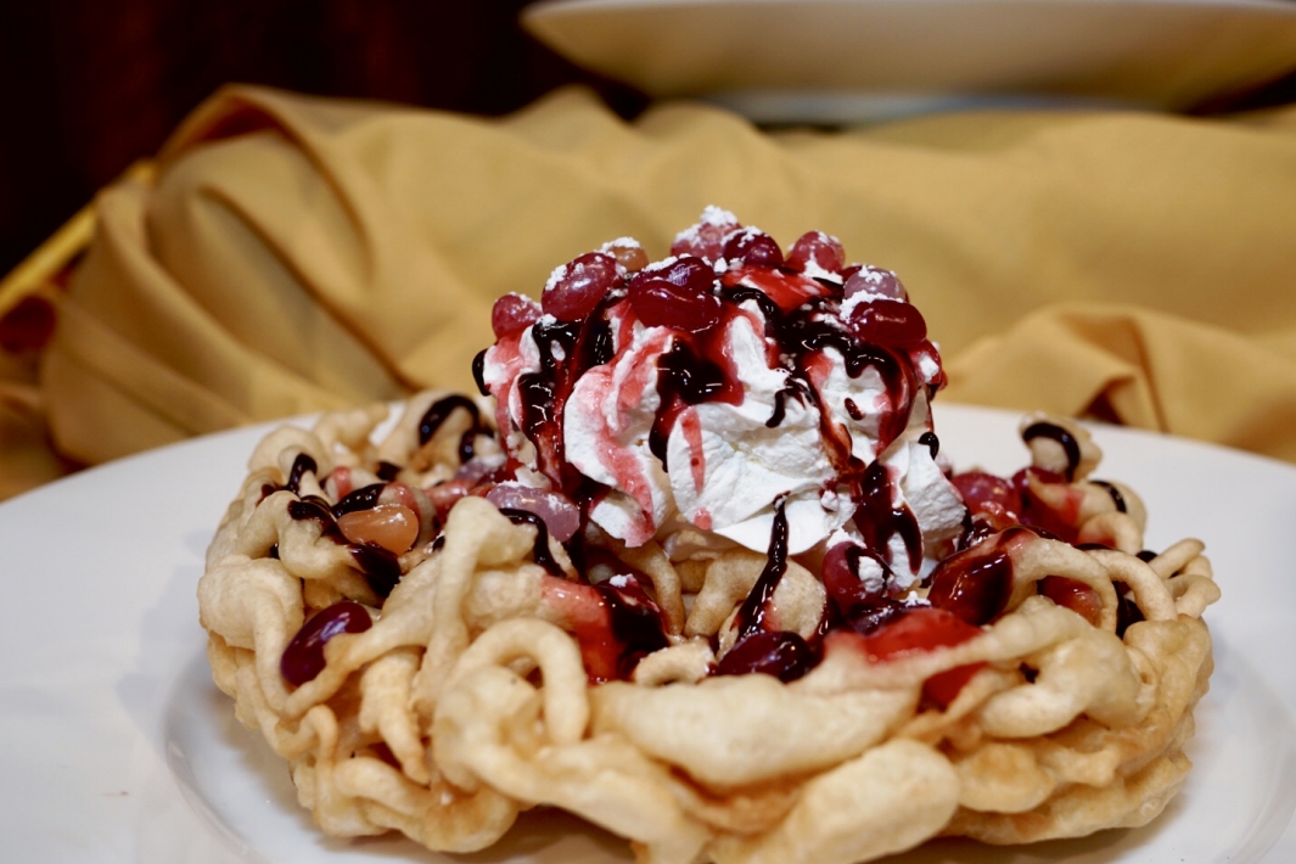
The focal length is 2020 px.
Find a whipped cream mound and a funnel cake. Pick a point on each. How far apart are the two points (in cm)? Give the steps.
Whipped cream mound: at (730, 396), depth ≈ 35.7 cm
Funnel cake: at (702, 605), depth ≈ 36.3 cm
Offset across the image ≈ 3.8 cm
Depth offset = 36.3 − 35.7 = 0.6 cm
Straight-line distance = √(offset across the image² + depth offset²) = √(3.8² + 0.6²) = 3.8 cm
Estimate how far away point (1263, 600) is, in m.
0.415
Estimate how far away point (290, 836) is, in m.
0.338
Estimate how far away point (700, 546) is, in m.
0.373
